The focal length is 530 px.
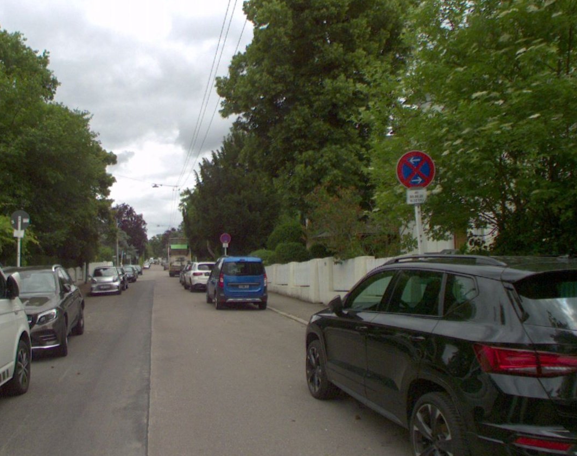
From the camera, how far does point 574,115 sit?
8.68 meters

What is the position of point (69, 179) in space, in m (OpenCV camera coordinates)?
(-9.86, -2.20, 22.06)

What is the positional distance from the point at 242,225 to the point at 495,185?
3453 cm

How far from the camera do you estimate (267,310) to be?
58.2 ft

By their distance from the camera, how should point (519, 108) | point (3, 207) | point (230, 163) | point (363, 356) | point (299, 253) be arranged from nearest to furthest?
point (363, 356) → point (519, 108) → point (3, 207) → point (299, 253) → point (230, 163)

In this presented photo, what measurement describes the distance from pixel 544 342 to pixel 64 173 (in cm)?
2148

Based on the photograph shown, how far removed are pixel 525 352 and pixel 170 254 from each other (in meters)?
57.0

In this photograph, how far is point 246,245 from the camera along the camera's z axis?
141ft

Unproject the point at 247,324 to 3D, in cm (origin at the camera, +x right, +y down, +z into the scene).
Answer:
(-117, 242, 1329)

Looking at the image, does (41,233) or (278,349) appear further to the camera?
(41,233)

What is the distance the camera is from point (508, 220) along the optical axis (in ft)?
35.8

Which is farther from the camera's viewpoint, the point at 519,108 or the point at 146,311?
the point at 146,311

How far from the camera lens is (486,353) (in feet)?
11.2

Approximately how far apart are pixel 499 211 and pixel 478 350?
775 cm

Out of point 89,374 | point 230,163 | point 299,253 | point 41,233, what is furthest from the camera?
point 230,163

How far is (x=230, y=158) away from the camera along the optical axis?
143ft

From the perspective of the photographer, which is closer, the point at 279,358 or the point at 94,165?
the point at 279,358

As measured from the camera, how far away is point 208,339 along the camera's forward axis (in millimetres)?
10634

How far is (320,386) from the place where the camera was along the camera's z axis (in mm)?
6151

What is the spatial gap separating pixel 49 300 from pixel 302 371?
4443 mm

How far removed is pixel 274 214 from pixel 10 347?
40153 mm

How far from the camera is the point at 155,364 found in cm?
768

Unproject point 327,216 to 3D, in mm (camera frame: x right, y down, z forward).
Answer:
(930, -335, 17115)
